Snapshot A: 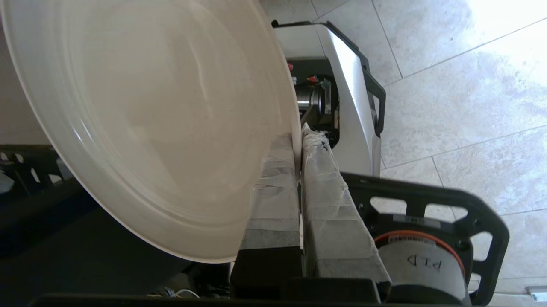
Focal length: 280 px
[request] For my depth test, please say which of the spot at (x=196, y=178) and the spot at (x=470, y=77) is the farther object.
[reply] spot at (x=470, y=77)
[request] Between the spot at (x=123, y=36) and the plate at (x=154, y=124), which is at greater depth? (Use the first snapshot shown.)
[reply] plate at (x=154, y=124)
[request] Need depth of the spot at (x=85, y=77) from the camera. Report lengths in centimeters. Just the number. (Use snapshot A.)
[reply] 19.3
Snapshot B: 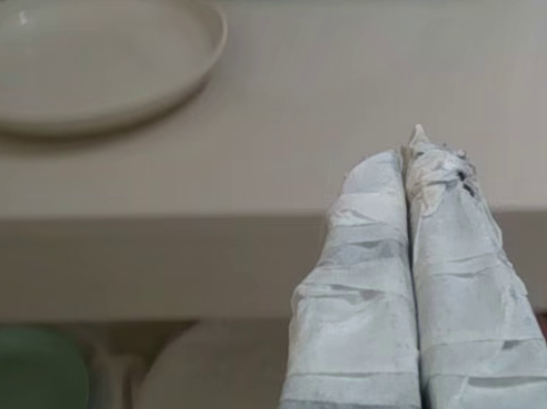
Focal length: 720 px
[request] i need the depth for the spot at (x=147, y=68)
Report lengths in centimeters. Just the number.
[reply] 50.8
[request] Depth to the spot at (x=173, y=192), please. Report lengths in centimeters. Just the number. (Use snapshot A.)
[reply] 21.6
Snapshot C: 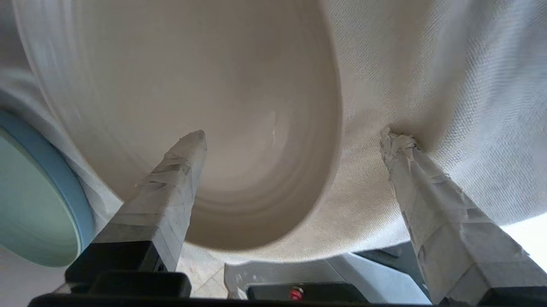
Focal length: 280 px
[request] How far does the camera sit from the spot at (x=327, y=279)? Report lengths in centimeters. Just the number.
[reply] 48.9
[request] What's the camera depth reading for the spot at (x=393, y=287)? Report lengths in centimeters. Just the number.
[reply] 44.3
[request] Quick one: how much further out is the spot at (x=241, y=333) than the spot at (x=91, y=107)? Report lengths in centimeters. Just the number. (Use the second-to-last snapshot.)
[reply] 36.7
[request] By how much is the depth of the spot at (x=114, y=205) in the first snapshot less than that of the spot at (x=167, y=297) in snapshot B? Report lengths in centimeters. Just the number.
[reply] 23.2
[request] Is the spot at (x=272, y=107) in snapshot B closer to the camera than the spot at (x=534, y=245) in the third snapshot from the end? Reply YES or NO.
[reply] YES
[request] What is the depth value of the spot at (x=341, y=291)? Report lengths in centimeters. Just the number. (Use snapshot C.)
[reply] 48.9
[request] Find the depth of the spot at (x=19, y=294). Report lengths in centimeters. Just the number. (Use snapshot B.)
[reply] 44.1
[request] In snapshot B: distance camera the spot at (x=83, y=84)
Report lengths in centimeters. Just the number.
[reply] 49.8
